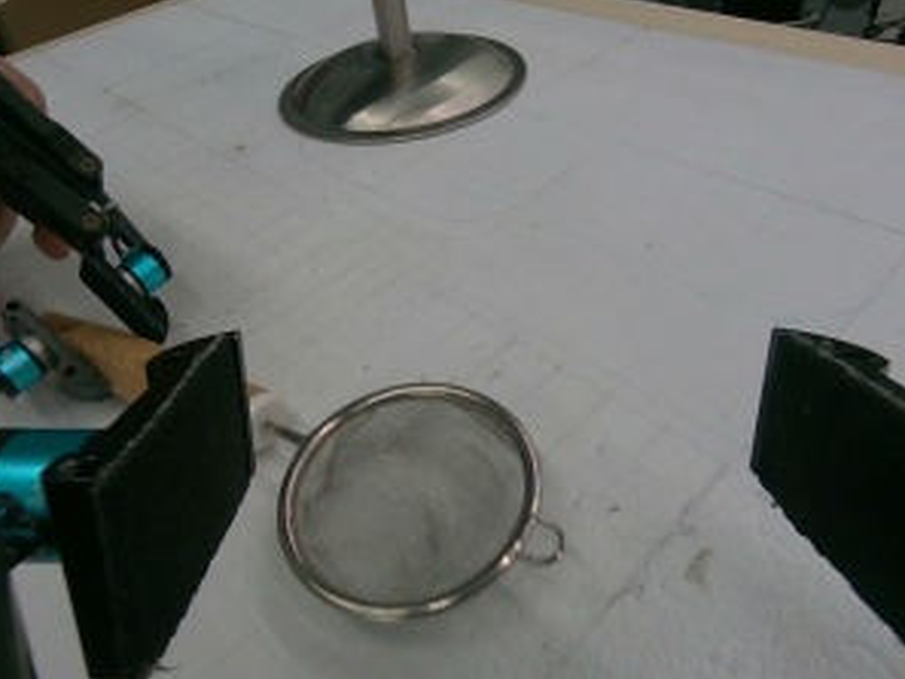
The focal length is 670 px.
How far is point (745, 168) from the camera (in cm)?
28.6
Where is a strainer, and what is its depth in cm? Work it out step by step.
Location: (412, 479)
Endpoints: (282, 543), (533, 460)
Apparent size = √((533 − 282)² + (543 − 460)²) = 264 px
Actual size ≈ 7.2 cm
Depth = focal length × actual size / apparent size = 670 × 7.2 / 264 = 18.3 cm
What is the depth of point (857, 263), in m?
0.23
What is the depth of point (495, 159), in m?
0.32
